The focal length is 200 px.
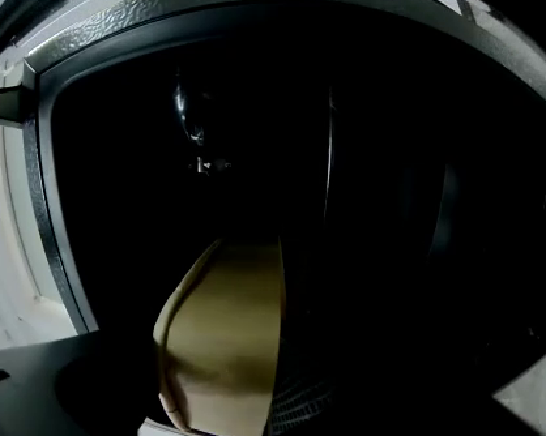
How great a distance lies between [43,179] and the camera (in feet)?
0.216

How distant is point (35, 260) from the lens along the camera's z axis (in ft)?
2.302

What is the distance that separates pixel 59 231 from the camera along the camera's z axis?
0.218 ft

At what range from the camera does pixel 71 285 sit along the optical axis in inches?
3.01

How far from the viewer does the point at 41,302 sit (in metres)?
0.751
